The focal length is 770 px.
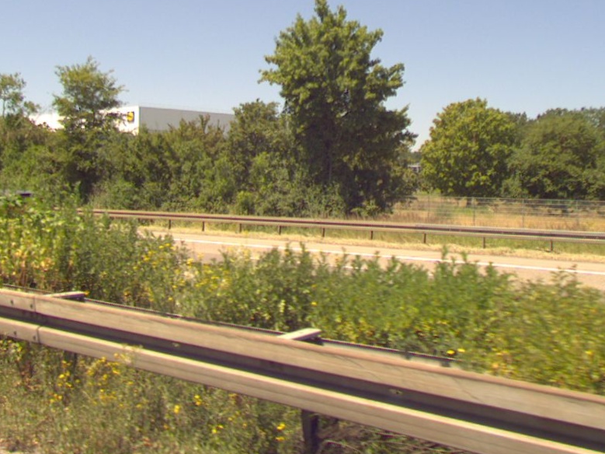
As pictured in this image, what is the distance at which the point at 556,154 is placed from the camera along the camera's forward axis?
5897 centimetres

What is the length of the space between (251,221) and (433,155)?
38.9 m

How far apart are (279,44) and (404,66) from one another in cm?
522

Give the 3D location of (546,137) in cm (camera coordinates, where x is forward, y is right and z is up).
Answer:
(6001, 1844, 670)

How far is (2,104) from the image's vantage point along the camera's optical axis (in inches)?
1884

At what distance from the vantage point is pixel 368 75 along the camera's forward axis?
98.5 feet

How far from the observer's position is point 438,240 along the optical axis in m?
27.0

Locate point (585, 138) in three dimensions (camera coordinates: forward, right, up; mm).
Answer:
(59290, 21084, 6465)

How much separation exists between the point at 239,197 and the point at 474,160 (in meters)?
32.4

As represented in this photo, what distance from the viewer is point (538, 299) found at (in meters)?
12.8

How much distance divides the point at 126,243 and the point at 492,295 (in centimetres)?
831

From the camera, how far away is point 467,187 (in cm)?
6256

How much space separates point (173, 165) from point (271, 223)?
927cm

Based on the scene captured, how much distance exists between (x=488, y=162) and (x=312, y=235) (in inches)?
1442

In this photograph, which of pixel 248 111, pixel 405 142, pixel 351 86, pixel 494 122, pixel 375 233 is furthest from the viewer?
pixel 248 111

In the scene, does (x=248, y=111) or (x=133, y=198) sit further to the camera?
(x=248, y=111)

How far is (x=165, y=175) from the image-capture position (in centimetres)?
3673

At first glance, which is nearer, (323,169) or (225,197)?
(323,169)

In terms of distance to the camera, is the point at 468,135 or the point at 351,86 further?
the point at 468,135

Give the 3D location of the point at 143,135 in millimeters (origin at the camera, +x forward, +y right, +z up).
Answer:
(37229, -7797, 4307)

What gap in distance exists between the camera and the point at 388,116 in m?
30.3

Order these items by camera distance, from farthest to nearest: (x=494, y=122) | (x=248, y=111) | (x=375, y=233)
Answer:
(x=248, y=111), (x=494, y=122), (x=375, y=233)

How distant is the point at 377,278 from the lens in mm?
15433
